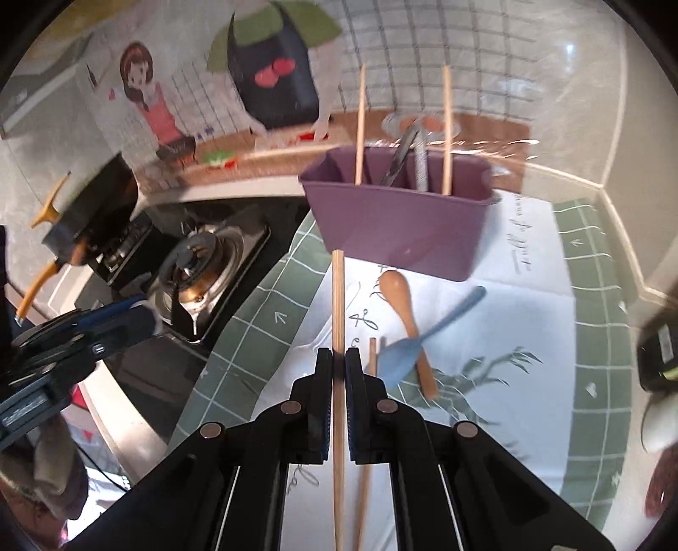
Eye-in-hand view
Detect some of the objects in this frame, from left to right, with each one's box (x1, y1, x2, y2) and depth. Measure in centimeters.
gas stove: [149, 208, 269, 344], 31.8 cm
white spoon: [250, 282, 361, 419], 25.1 cm
purple plastic bin: [299, 147, 492, 281], 22.6 cm
blue spoon: [377, 286, 486, 388], 21.3 cm
wooden spoon: [379, 270, 439, 399], 27.0 cm
metal tongs: [380, 120, 428, 192], 23.1 cm

